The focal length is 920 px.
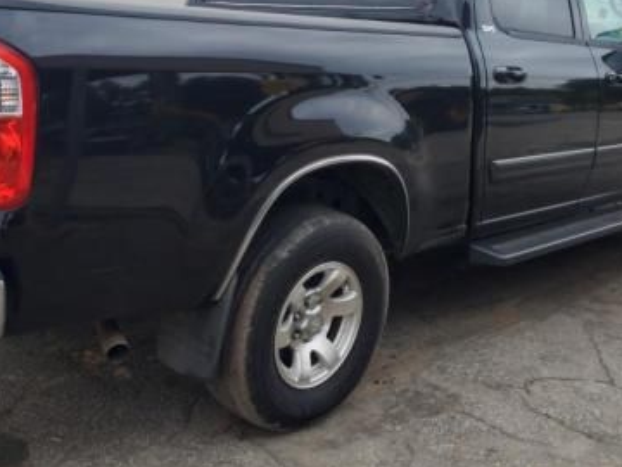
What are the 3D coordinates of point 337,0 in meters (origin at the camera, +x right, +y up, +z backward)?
(0.12, 1.04, -4.10)

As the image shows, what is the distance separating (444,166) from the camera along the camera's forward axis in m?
3.61

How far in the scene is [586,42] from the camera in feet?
15.0

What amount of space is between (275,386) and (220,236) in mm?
617

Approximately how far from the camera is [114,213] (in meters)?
2.50

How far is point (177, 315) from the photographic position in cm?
299

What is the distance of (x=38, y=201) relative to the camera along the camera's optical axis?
2344mm

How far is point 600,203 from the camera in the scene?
4.90 metres

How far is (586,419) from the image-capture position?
3.53 m

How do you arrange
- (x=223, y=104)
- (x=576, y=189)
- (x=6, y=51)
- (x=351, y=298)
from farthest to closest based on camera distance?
(x=576, y=189) > (x=351, y=298) > (x=223, y=104) > (x=6, y=51)

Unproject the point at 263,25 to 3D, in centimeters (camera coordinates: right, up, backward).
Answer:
(-15, 65, -283)

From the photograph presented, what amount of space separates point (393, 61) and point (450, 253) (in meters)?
2.15

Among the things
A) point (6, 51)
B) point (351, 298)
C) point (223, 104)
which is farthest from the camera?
point (351, 298)

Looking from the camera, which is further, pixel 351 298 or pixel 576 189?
pixel 576 189

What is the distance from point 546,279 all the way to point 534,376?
146cm

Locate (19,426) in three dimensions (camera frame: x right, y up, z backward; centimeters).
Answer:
(-100, -66, -317)

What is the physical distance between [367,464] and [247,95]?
128 centimetres

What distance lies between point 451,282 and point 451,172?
1488 mm

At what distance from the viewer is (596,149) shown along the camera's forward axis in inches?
182

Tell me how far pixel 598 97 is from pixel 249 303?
7.96 ft

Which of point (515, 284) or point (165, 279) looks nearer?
point (165, 279)

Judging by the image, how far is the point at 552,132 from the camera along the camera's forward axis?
13.8ft

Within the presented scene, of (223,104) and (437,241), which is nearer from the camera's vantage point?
(223,104)
